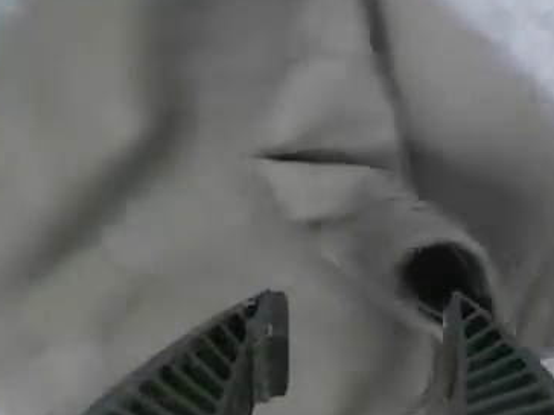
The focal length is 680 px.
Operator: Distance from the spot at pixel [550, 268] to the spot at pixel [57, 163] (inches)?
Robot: 5.5 in
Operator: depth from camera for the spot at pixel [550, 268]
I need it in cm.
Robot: 19.4 cm
